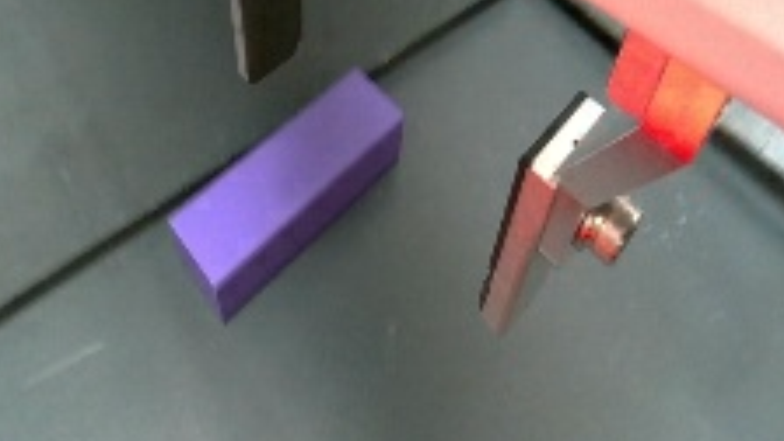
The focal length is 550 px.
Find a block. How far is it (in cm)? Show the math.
Location: (250, 225)
Opposite edges: (198, 270), (384, 96)
Apparent span = √((384 - 198)² + (270 - 96)²) = 255 px
Real span ≈ 10.0 cm
Distance = focal length × real span / apparent span = 550 × 10.0 / 255 = 21.6 cm
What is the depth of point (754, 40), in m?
0.043
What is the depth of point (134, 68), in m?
0.220
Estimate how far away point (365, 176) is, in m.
0.238
